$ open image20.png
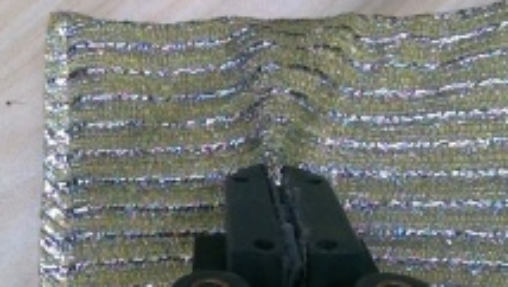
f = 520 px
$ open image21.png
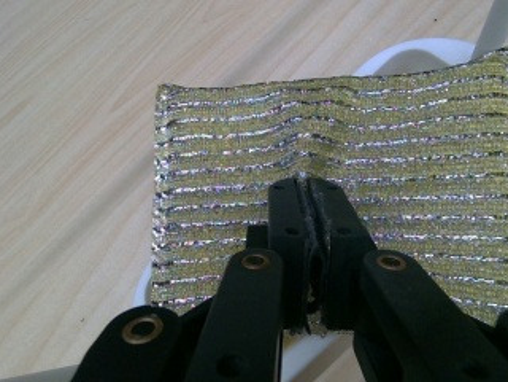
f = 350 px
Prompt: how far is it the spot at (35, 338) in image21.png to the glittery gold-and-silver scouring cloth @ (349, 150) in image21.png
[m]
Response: Approximately 0.167 meters.

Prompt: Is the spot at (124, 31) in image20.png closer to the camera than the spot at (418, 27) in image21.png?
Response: Yes.

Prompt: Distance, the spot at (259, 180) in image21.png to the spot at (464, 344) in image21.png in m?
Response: Approximately 0.089 meters.

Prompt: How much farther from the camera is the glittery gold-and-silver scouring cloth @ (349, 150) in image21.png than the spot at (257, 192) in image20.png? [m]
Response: 0.025 meters.

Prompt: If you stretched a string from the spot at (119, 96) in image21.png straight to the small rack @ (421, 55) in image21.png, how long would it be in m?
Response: Approximately 0.157 meters.

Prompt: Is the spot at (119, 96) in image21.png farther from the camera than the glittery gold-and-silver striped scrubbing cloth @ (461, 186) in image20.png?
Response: Yes.

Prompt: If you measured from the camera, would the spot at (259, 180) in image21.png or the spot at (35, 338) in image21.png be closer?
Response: The spot at (259, 180) in image21.png.

